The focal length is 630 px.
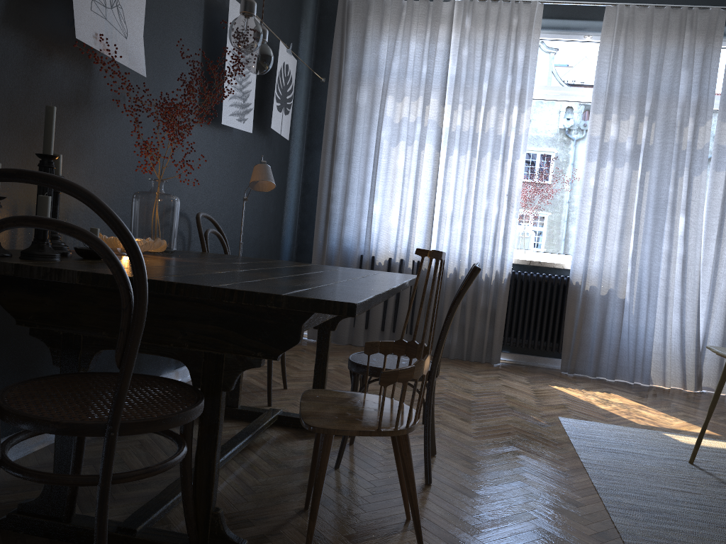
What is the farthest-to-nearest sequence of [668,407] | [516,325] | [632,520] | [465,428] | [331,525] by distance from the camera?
[516,325] > [668,407] > [465,428] > [632,520] > [331,525]

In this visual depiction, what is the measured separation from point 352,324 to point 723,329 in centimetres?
279

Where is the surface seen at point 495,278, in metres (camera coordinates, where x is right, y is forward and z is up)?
(1.03, 4.90, 0.03)

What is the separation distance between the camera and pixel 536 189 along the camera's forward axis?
5183 millimetres

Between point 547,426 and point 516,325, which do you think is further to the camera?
point 516,325

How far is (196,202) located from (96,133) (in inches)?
37.7

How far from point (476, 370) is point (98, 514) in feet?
11.9

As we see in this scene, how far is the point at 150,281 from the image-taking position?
1384 mm

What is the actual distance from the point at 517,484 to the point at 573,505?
0.22 metres

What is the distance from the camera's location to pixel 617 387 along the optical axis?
14.7ft

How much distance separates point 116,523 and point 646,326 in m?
4.10

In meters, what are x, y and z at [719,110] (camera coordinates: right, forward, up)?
(2.60, 4.57, 1.25)

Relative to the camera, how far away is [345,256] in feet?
16.8

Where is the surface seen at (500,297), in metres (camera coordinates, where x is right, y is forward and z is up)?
(1.06, 4.85, -0.12)

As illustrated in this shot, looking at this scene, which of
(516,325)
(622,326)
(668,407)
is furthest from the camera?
(516,325)

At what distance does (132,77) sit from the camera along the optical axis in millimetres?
2638

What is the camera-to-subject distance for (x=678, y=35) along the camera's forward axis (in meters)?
4.58

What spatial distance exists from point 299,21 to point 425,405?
3526mm

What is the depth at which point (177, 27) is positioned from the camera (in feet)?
9.71

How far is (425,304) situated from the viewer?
496cm

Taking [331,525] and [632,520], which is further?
[632,520]

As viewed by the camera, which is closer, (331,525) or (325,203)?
(331,525)

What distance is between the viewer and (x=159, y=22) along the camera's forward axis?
2.80m
